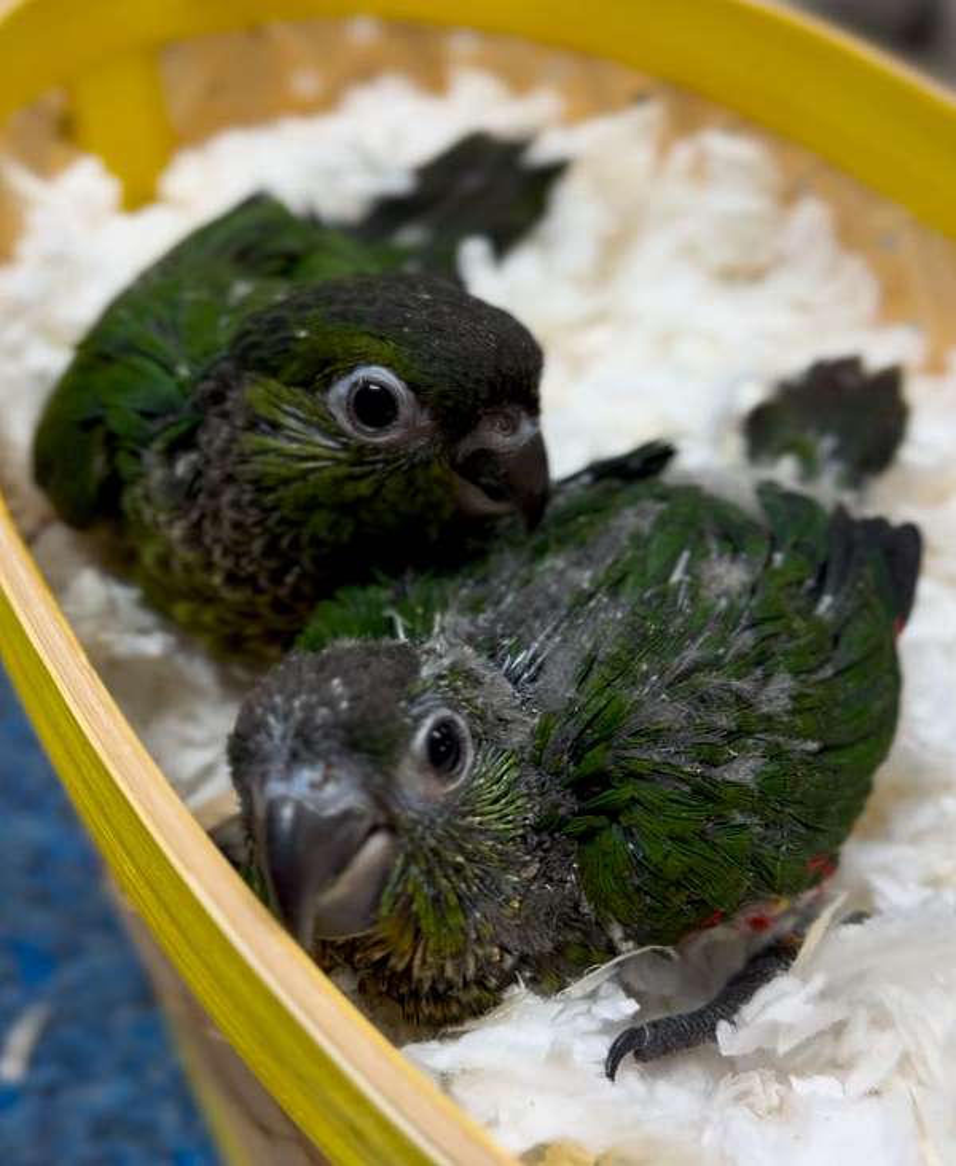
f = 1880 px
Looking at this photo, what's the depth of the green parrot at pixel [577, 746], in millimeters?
250 mm.
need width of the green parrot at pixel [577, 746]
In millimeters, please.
71 mm.
